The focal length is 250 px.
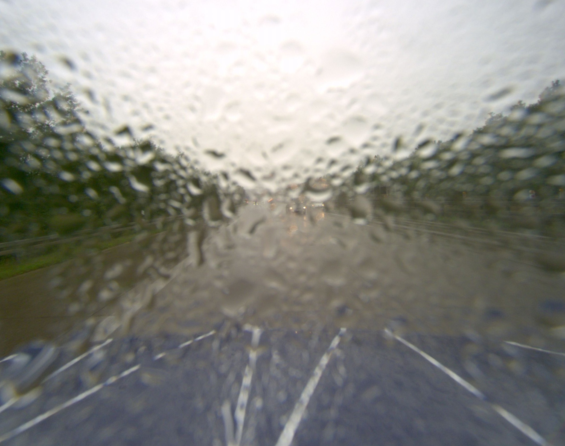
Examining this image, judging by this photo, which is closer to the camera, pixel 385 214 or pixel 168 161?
pixel 385 214

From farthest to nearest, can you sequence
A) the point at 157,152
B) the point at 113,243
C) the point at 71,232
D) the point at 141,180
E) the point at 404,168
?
1. the point at 404,168
2. the point at 157,152
3. the point at 141,180
4. the point at 71,232
5. the point at 113,243

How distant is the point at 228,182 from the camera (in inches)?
2897

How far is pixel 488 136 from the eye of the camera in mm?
43050

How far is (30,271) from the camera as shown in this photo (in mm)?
5807

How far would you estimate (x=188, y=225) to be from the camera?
745 inches

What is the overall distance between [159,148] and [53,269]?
26.5 meters

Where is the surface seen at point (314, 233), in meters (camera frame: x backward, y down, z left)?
(-11.66, 0.46, -1.36)

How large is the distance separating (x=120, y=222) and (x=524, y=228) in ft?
71.2

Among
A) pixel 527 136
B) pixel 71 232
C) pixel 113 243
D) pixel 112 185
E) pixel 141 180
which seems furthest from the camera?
pixel 527 136

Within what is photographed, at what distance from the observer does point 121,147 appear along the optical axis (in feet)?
75.5

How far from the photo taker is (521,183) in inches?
1427

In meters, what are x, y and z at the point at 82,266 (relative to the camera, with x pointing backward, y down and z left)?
(-6.72, 1.24, 5.74)

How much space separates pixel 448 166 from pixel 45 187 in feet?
196

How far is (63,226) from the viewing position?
13504mm

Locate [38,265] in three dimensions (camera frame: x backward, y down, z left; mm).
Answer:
(-6454, 1207, 6848)

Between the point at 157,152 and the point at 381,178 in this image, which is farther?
the point at 381,178

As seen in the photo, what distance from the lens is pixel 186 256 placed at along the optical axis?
769cm

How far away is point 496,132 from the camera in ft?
147

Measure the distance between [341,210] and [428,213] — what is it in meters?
15.3

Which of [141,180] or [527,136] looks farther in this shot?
[527,136]

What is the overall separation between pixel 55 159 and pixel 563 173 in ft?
161

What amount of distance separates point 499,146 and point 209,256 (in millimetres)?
50588
